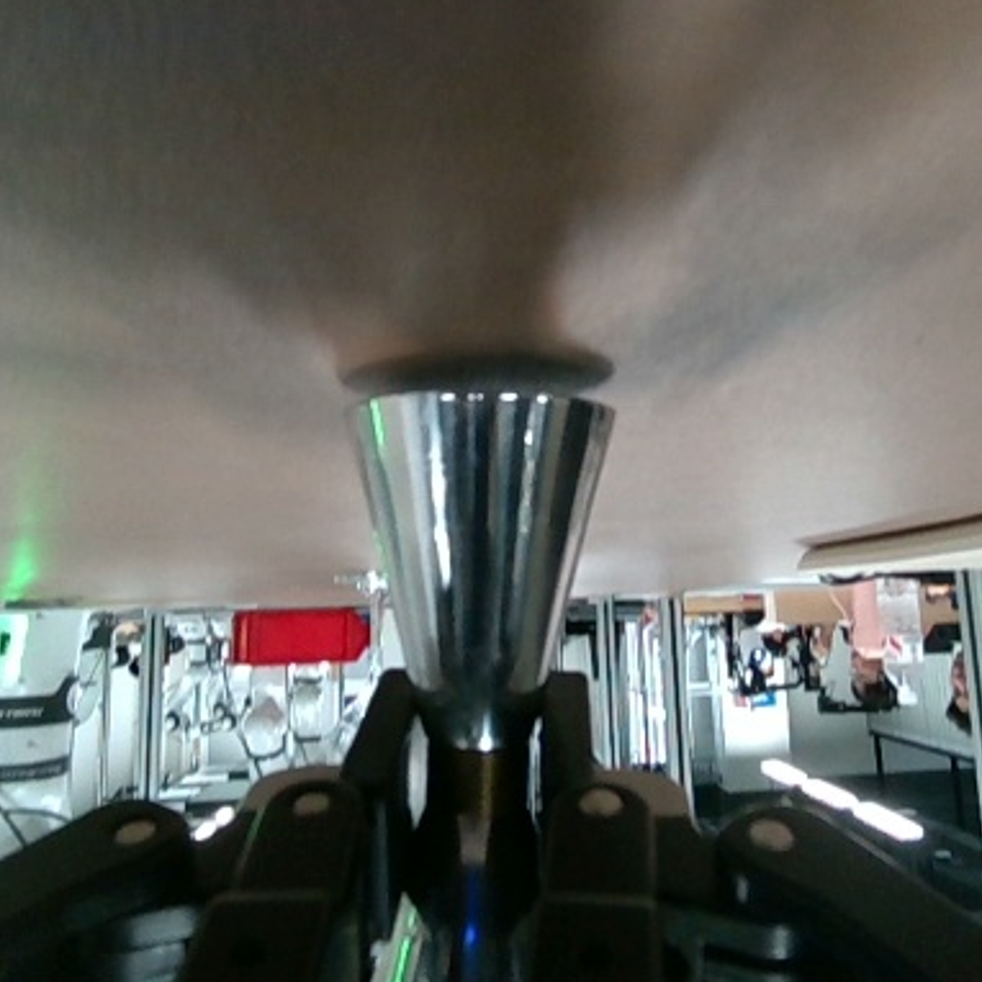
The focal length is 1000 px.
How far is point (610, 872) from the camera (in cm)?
10.1
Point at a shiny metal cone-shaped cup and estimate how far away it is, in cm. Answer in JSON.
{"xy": [479, 479], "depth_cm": 13.1}
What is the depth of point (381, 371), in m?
0.144
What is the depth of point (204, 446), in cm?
20.0
